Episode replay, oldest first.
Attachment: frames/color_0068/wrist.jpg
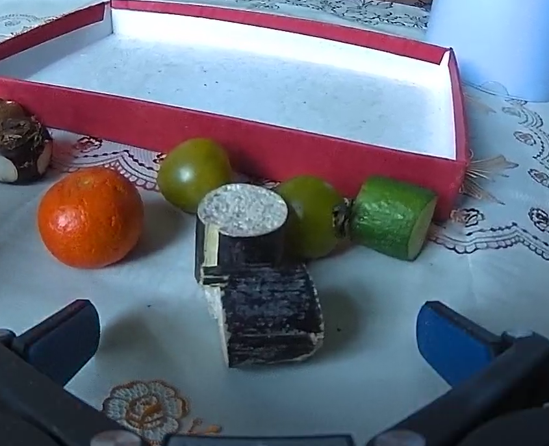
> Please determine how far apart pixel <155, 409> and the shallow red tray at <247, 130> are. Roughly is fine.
~14cm
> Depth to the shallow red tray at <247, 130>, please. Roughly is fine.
~23cm
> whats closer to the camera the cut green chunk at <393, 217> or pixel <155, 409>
pixel <155, 409>
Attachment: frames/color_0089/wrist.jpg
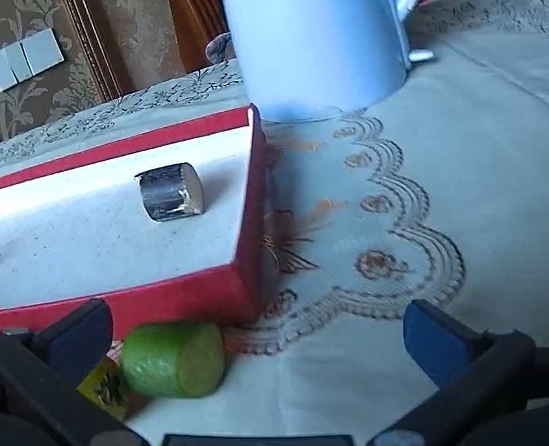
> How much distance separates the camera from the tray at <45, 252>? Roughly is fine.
~32cm
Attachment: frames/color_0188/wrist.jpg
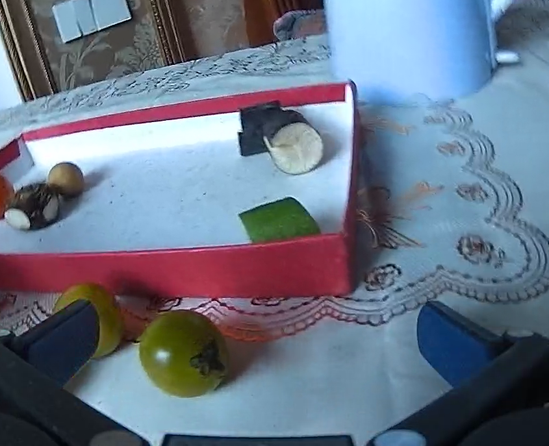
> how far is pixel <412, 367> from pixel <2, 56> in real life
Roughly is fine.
~106cm
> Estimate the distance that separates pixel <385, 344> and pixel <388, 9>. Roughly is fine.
~28cm
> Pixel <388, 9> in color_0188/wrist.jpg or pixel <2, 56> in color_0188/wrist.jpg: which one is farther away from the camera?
pixel <2, 56> in color_0188/wrist.jpg
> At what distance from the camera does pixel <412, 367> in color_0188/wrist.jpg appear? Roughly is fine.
~17cm
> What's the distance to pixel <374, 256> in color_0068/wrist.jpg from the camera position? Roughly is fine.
~20cm
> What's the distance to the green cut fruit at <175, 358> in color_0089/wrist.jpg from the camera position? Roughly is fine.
~17cm
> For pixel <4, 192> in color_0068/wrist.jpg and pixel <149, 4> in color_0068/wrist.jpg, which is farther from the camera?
pixel <149, 4> in color_0068/wrist.jpg
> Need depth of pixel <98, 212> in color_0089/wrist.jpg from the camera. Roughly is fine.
~35cm
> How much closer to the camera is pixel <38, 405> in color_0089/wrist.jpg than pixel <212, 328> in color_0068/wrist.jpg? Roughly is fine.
10cm
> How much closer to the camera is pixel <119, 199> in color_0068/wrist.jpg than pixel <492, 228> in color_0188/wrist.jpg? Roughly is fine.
4cm
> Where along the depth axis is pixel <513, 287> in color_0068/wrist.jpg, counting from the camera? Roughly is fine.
~19cm
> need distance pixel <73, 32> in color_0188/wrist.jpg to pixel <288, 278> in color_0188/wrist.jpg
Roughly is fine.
~99cm
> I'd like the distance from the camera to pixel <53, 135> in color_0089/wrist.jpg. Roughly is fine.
~60cm
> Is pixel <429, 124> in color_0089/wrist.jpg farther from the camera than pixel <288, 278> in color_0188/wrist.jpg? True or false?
true
